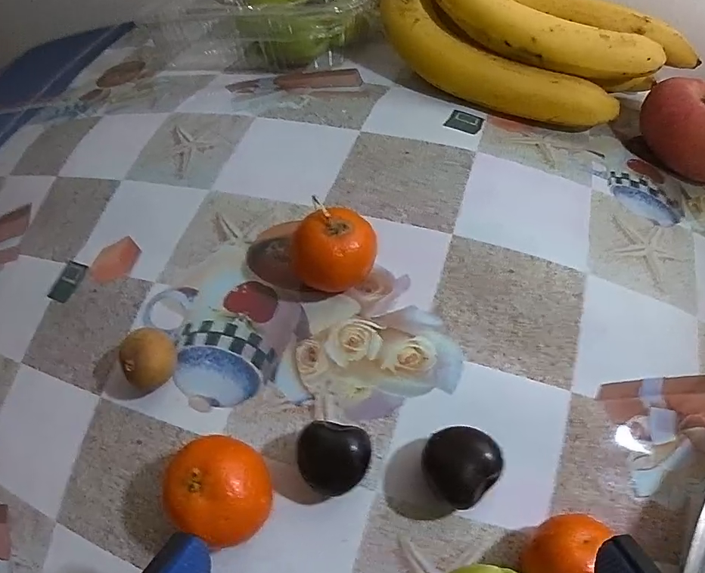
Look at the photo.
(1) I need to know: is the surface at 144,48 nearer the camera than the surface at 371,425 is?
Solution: Nope.
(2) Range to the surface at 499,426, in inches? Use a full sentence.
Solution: The surface at 499,426 sits 6.6 inches from the camera.
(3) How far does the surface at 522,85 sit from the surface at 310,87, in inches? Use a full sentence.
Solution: The distance separating the surface at 310,87 and the surface at 522,85 is roughly 5.3 inches.
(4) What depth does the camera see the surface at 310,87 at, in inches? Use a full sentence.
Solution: The range from the camera to the surface at 310,87 is 11.7 inches.
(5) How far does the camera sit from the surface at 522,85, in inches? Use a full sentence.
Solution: The surface at 522,85 lies at roughly 9.9 inches from the camera.
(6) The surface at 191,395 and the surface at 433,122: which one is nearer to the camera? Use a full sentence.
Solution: Comparing how far the surface at 191,395 and the surface at 433,122 are from the camera, the nearer is the surface at 191,395.
